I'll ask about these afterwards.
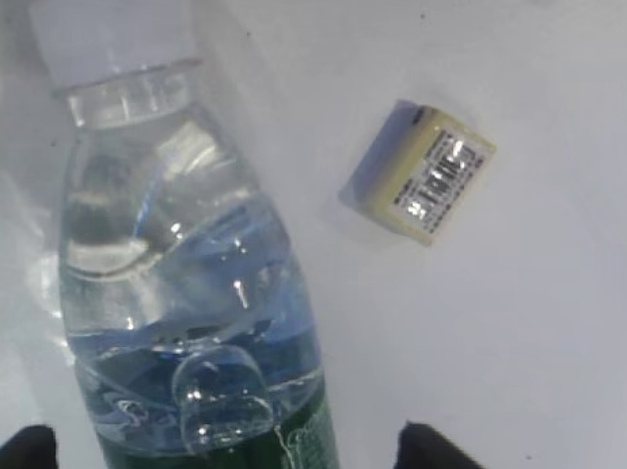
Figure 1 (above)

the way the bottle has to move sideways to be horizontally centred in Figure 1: right.
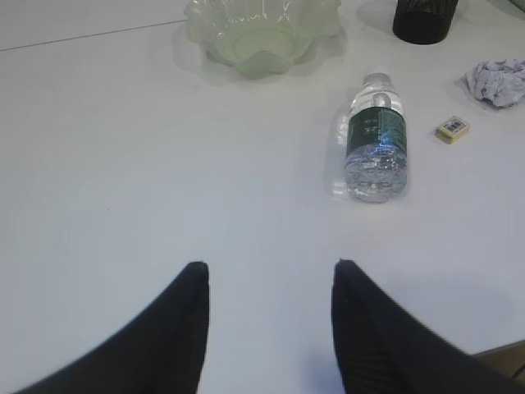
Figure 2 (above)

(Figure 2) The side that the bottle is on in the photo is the right.
